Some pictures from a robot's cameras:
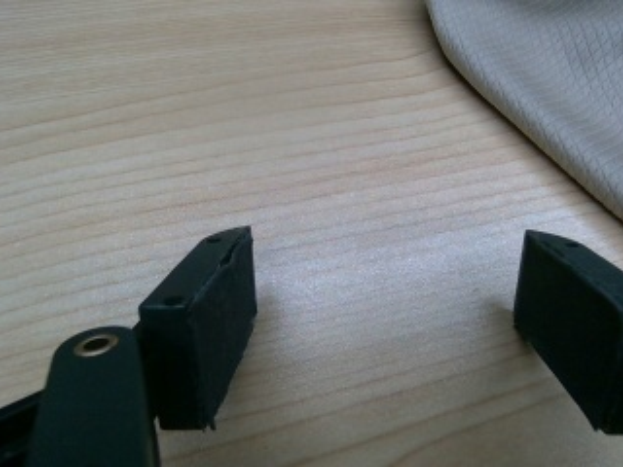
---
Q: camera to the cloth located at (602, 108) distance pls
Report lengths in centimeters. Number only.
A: 13.2
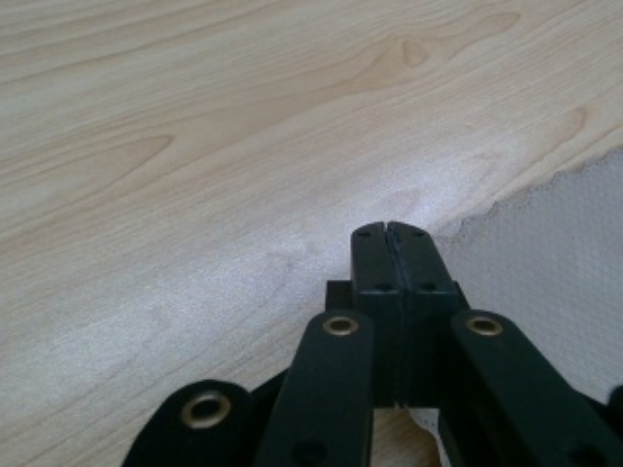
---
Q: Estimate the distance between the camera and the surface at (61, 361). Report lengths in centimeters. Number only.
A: 12.9
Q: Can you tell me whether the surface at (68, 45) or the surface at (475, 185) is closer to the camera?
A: surface at (475, 185)
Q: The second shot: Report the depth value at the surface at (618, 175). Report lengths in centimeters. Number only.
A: 15.1
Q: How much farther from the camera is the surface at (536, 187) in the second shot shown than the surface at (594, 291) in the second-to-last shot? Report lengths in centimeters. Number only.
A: 8.6
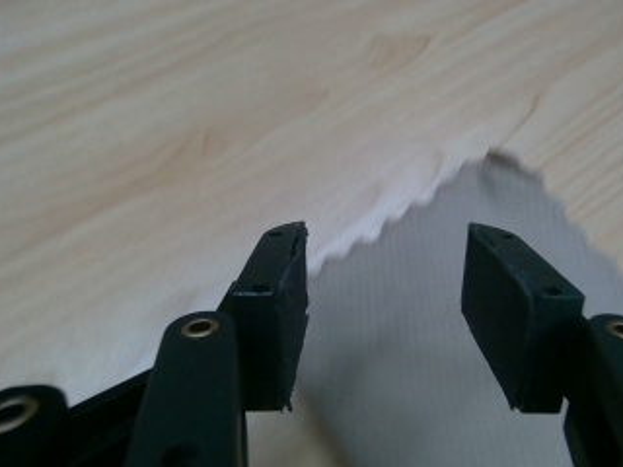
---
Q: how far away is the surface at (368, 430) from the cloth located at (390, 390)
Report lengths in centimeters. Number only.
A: 1.4
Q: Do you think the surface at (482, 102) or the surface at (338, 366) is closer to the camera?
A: surface at (338, 366)
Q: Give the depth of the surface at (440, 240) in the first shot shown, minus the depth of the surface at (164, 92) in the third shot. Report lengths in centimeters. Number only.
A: -9.3
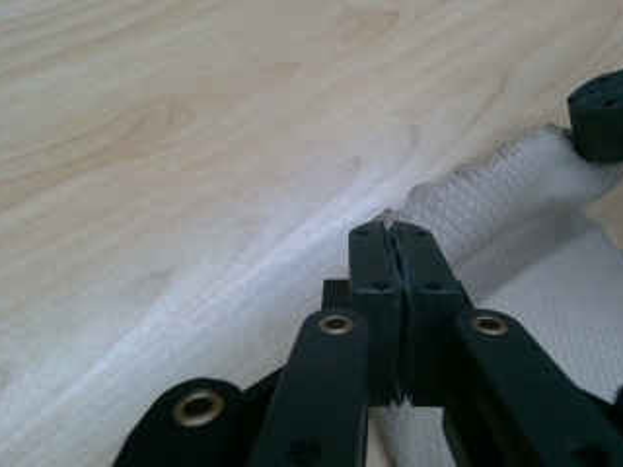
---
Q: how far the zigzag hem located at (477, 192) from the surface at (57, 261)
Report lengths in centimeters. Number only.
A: 13.4
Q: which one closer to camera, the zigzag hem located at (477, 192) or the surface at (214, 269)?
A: zigzag hem located at (477, 192)
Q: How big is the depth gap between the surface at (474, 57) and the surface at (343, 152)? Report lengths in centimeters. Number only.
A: 3.4
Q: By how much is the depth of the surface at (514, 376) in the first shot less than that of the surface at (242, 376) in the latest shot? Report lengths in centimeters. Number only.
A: 3.8
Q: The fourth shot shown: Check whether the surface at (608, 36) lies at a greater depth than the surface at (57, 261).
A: Yep.
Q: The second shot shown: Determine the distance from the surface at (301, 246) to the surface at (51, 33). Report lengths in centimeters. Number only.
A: 14.2
